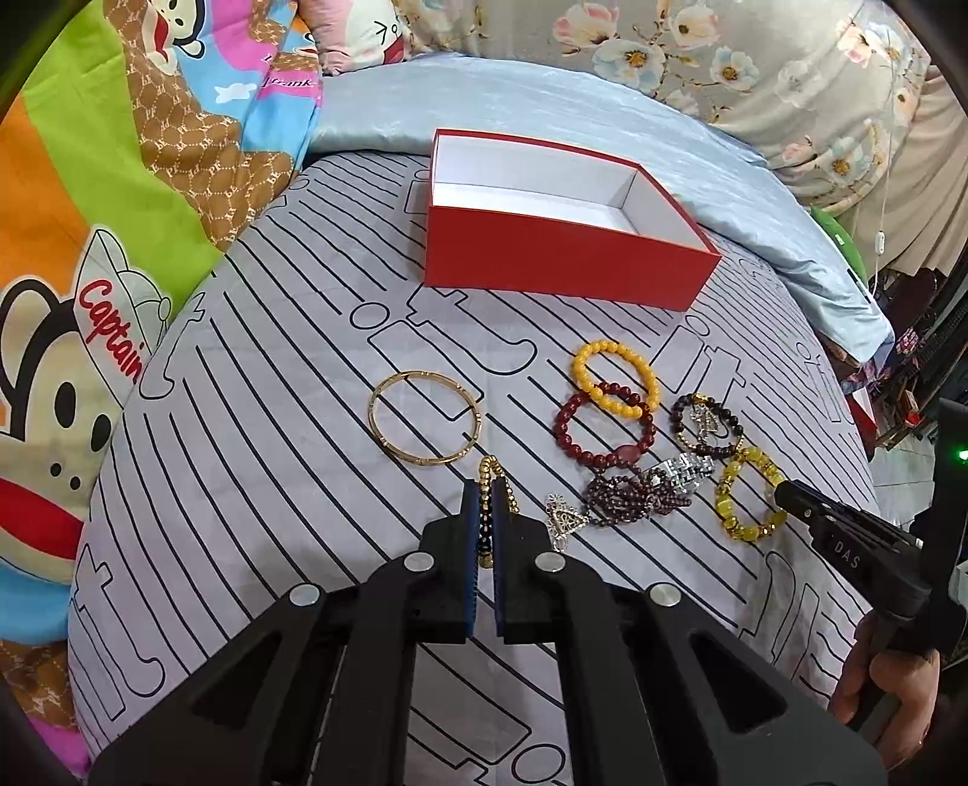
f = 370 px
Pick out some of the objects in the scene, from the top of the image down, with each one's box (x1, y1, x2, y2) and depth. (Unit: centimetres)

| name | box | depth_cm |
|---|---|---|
| light blue blanket | [309, 55, 892, 363] | 51.3 |
| red open box | [425, 129, 721, 311] | 23.2 |
| yellow bead bracelet | [572, 340, 660, 420] | 21.8 |
| dark red bead bracelet | [552, 382, 656, 470] | 19.9 |
| black bead bracelet | [670, 393, 744, 458] | 22.9 |
| yellow bead bracelet | [715, 446, 788, 542] | 21.7 |

